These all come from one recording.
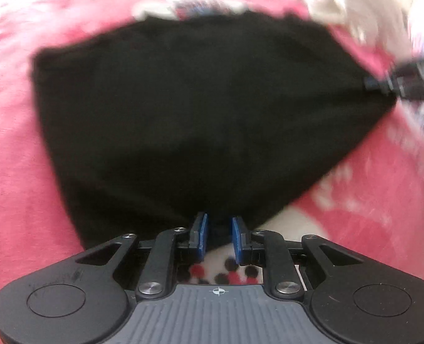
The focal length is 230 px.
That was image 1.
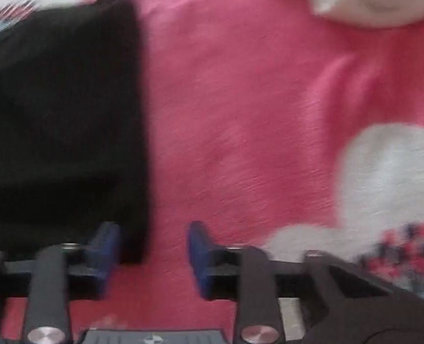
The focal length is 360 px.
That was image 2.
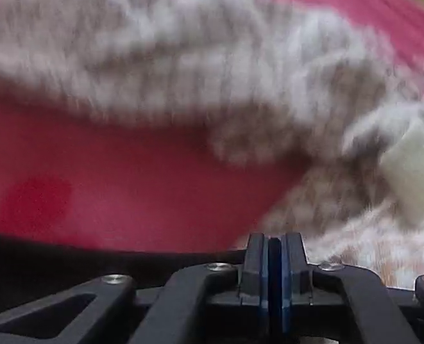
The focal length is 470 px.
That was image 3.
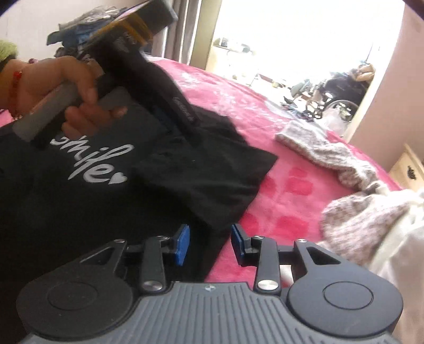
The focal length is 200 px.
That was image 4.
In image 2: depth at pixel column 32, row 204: 9.2 inches
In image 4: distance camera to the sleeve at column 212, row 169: 10.0 inches
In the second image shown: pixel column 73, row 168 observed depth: 9.4 inches
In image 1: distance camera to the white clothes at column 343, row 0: 15.2 inches
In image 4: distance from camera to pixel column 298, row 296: 1.9 inches
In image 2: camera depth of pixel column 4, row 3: 15.7 inches
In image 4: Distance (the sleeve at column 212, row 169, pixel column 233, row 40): 83.1 inches
